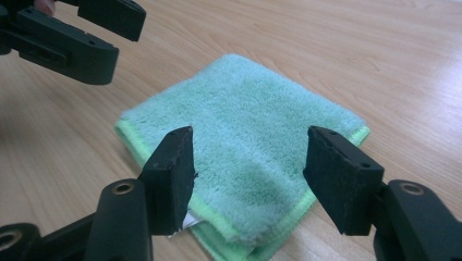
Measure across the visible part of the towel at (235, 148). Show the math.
Physical size ≈ 12.5 cm
Endpoints: (162, 91), (310, 206)
Size in the image = √((310 − 162)² + (206 − 91)²) = 187 px
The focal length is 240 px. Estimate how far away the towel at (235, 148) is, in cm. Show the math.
Depth = focal length × physical size / size in the image = 240 × 12.5 / 187 = 16.0 cm
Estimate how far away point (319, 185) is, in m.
0.082
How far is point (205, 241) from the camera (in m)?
0.124
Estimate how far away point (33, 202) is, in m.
0.151
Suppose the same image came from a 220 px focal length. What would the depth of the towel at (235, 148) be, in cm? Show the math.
Depth = focal length × physical size / size in the image = 220 × 12.5 / 187 = 14.7 cm
